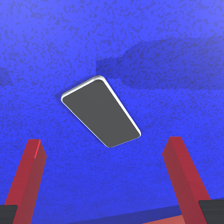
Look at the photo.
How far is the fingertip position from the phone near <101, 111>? Around 12.5 cm to the phone near <101, 111>.
